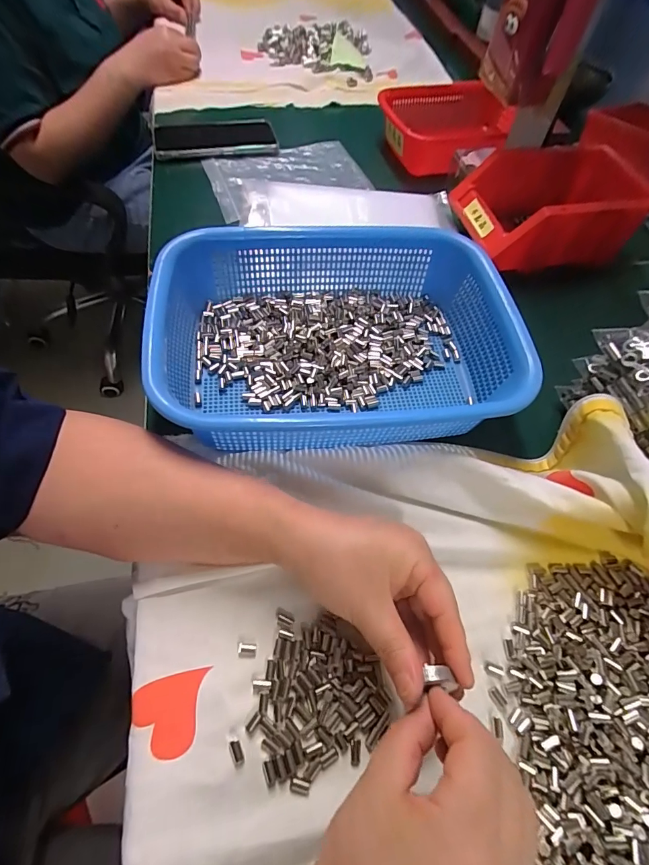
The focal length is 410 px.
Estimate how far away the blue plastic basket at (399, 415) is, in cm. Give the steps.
Opposite edges: (141, 349), (536, 349)
Physical span ≈ 33.8 cm
Span in pixels = 536 - 141 = 395 px
Distance = focal length * physical span / span in pixels = 410 * 33.8 / 395 = 35.1 cm
